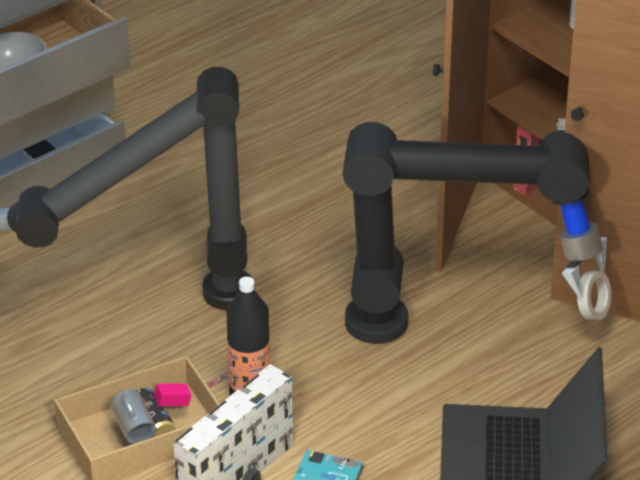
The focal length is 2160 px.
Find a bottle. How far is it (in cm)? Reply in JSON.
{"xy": [247, 335], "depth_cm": 441.6}
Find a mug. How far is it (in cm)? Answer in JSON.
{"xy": [133, 416], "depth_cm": 434.6}
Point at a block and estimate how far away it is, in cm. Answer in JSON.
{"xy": [172, 394], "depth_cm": 445.2}
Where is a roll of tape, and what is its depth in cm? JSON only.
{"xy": [602, 295], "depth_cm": 466.1}
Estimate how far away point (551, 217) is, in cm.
503.3
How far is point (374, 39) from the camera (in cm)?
562.8
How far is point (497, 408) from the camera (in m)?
4.525
